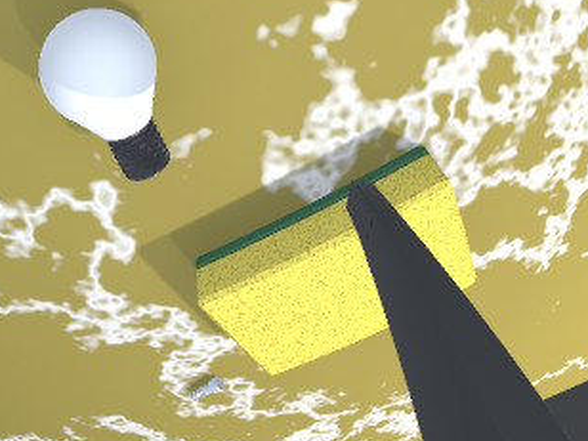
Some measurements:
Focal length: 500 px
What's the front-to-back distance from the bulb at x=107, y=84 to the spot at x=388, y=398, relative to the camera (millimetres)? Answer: about 219 mm
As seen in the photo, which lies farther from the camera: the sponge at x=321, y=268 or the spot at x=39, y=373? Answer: the spot at x=39, y=373
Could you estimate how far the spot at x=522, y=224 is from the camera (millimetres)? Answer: about 246 mm
